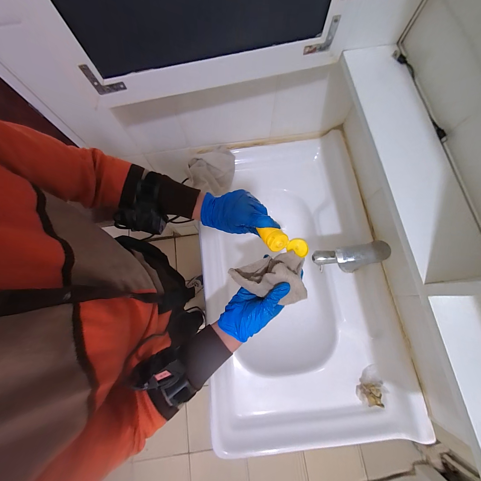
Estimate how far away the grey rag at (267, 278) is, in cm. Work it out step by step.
Edges: (228, 273), (302, 273)
Actual size ≈ 13.1 cm
Apparent size = 302 − 228 = 74 px
Focal length ≈ 210 px
Distance from the camera = focal length × actual size / apparent size = 210 × 13.1 / 74 = 37.2 cm
